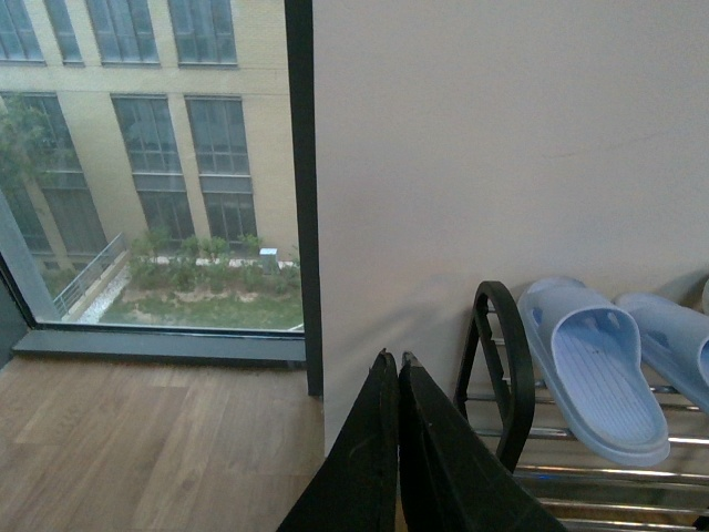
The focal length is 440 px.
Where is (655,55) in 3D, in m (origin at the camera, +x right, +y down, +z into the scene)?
(0.274, -0.197, 0.399)

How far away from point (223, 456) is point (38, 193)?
682 mm

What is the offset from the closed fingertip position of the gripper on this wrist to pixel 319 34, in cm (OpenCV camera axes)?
(-3.9, -23.1, 28.7)

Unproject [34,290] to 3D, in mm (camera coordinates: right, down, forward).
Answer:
(-794, 46, 1089)

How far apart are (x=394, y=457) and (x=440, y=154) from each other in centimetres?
41.8

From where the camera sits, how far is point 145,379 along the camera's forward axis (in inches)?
41.61

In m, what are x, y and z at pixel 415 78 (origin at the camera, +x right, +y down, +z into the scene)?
(0.058, -0.181, 0.410)

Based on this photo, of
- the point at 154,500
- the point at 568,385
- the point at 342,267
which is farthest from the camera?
the point at 154,500

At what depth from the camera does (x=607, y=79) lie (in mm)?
409

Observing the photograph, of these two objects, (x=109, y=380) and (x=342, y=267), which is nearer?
(x=342, y=267)

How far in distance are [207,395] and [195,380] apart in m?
0.058

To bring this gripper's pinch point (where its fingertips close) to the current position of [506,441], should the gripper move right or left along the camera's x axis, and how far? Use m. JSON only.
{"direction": "right", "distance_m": 0.124}

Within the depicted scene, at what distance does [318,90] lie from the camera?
0.414 m

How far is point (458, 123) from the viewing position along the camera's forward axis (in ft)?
1.421

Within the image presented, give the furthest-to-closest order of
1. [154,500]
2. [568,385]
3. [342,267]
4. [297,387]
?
1. [297,387]
2. [154,500]
3. [342,267]
4. [568,385]

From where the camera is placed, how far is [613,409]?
372 millimetres

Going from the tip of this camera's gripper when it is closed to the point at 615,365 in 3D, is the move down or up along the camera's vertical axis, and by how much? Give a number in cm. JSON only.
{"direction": "down", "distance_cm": 6.8}

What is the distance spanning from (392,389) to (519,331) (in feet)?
1.128

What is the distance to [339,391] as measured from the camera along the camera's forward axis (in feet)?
2.089

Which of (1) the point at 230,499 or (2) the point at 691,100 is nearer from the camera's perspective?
(2) the point at 691,100

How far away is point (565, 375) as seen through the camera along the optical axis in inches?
15.93

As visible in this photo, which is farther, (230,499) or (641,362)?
(230,499)

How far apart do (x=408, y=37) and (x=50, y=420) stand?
104.4 cm

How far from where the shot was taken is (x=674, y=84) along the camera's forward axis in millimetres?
411

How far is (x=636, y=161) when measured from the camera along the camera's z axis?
452mm

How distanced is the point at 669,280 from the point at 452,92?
1.181 feet

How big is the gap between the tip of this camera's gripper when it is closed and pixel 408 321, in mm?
467
